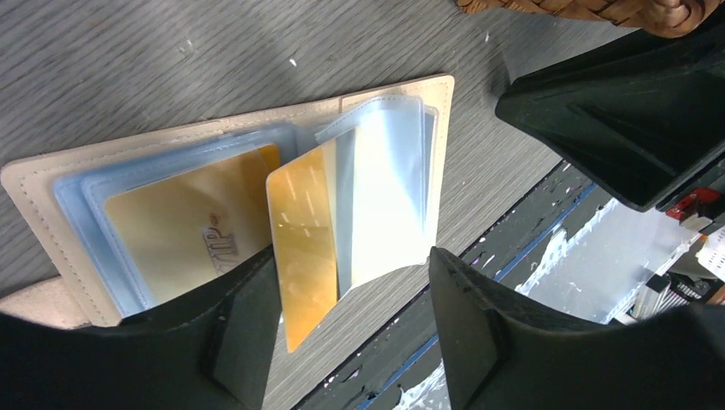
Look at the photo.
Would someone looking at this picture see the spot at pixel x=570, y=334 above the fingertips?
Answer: no
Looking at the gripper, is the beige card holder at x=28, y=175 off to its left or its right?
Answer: left
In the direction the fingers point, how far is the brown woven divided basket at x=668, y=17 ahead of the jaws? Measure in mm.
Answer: 12 mm
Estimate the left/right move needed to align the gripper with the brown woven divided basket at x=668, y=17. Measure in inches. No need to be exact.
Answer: 3 in to the right
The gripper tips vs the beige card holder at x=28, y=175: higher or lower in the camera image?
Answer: lower
